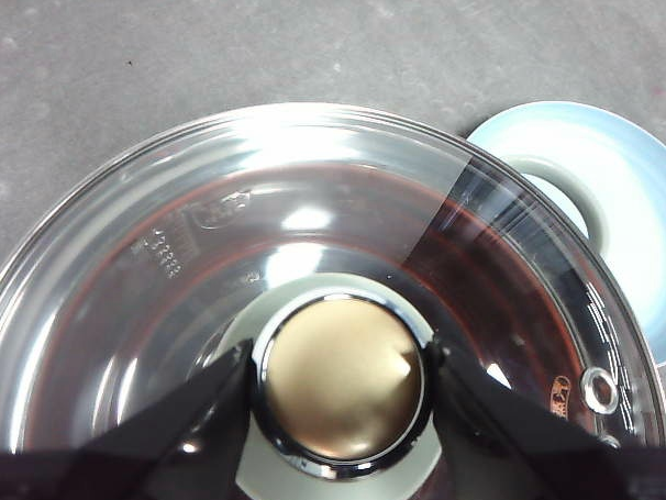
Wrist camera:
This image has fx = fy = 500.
How far is the spot at (96,475) from where the picture was taken, in cm? 6.5
From where this photo was taken, how far away is the spot at (181,130), in cm? 20.1
Answer this for the image: the spot at (587,454) closer to the camera than the spot at (429,275)? True or false? true
